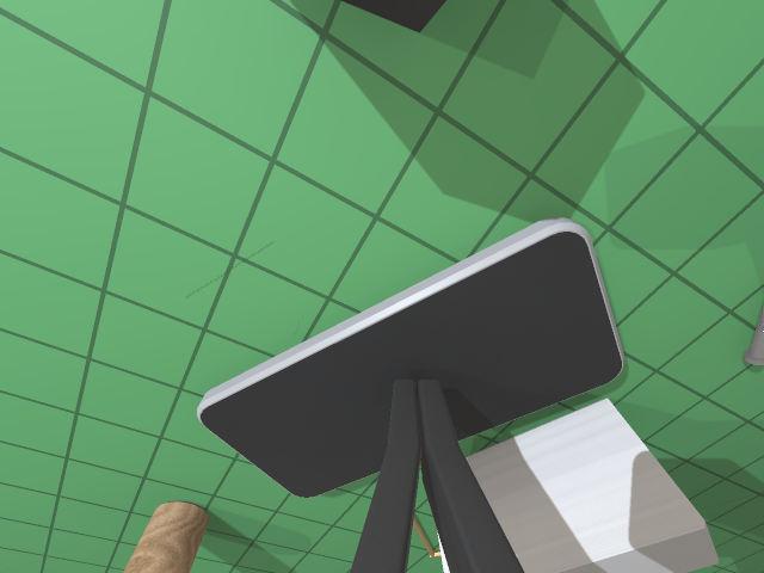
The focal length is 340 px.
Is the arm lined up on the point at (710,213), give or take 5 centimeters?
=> no
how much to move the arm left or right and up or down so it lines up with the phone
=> 0.9 centimeters to the right, 2.4 centimeters up
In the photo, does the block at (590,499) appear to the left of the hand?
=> no
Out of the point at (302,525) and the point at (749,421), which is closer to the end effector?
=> the point at (302,525)
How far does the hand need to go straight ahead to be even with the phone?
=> approx. 0.7 centimeters
